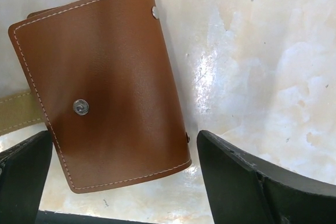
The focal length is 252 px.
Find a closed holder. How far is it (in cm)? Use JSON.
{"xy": [102, 84], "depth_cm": 13.2}
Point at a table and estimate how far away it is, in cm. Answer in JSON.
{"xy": [262, 47], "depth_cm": 14.6}
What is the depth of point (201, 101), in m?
0.153
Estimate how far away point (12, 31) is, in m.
0.129
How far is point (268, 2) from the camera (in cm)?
14.1
